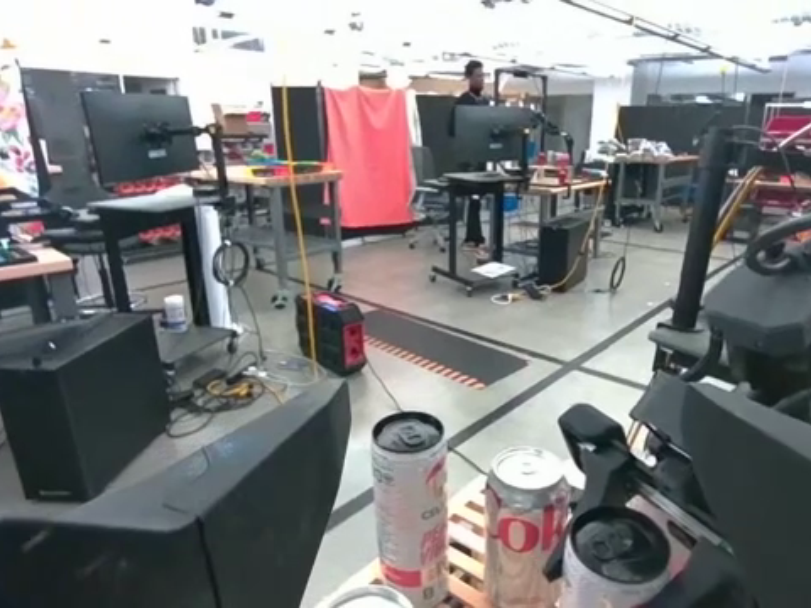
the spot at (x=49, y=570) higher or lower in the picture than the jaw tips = lower
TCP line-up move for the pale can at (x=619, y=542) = 7.5cm right, 17.4cm down
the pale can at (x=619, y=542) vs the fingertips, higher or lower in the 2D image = lower
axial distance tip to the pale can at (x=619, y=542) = 14.8cm
